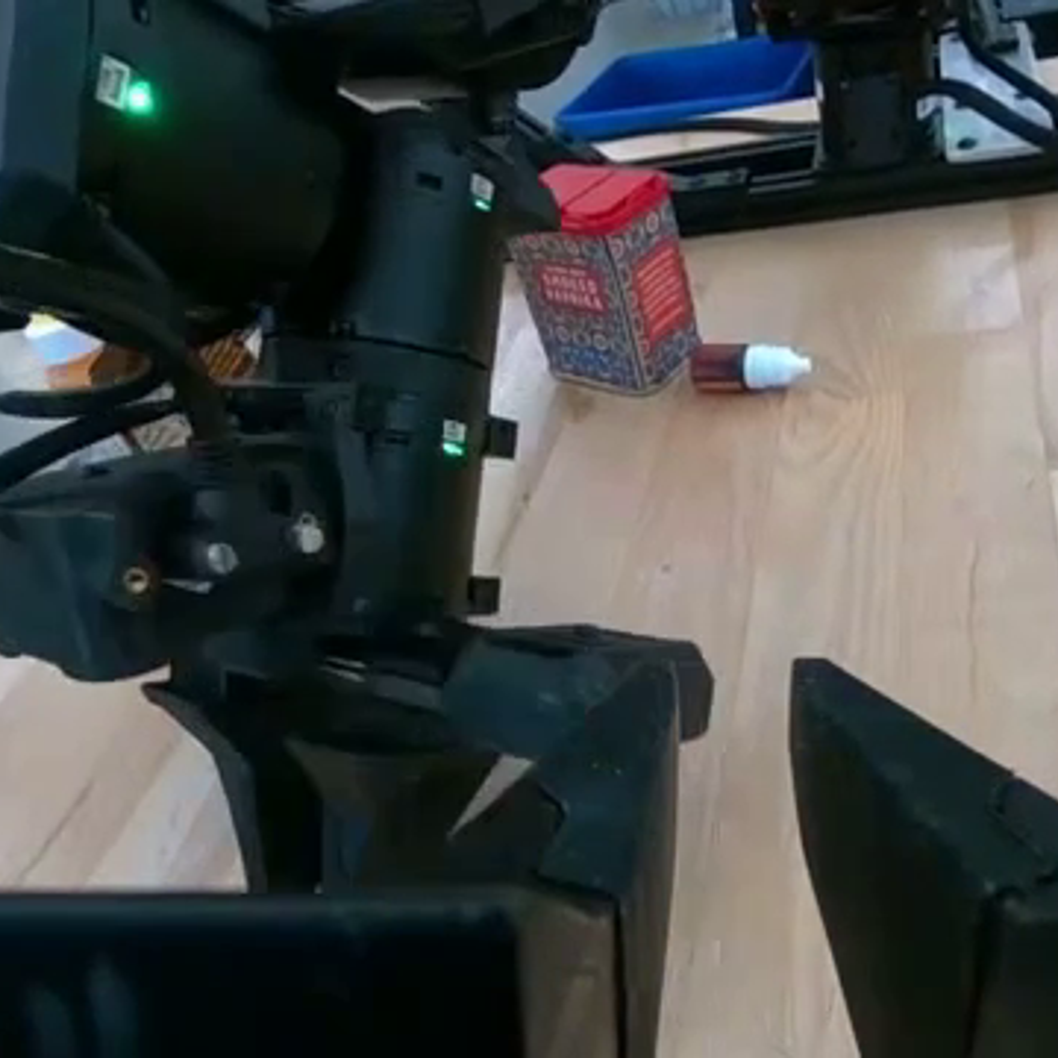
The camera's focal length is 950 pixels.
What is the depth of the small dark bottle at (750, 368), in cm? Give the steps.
True size ≈ 4.8 cm
Endpoints: (692, 368), (812, 368)
Apparent size = 812 − 692 = 120 px
Depth = focal length × true size / apparent size = 950 × 4.8 / 120 = 38.0 cm
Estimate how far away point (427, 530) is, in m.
0.205
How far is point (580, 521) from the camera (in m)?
0.356
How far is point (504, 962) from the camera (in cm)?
3.5
